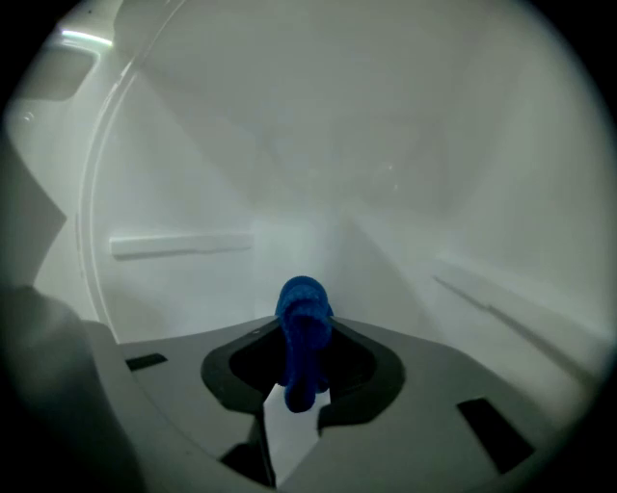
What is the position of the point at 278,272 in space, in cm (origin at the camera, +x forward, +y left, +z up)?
(17.2, 3.8, -3.4)

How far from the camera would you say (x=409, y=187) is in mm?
110

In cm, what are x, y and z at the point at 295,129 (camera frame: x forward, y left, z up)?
(13.6, 1.6, 12.8)

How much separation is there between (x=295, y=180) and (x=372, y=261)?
116 mm

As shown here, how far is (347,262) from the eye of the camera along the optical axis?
140 millimetres

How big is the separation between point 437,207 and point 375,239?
6.4 cm

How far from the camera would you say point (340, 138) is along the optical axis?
4.90 inches

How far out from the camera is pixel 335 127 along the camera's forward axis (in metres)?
0.12

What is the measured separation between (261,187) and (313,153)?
72 mm

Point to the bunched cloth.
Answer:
(304,340)

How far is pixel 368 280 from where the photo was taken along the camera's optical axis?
0.13 m

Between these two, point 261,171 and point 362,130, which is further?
point 261,171

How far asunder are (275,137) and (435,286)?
23.0 centimetres

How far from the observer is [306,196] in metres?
0.15

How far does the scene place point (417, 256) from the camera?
4.45 inches

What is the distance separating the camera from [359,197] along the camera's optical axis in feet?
0.42

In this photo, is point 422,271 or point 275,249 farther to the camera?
point 275,249
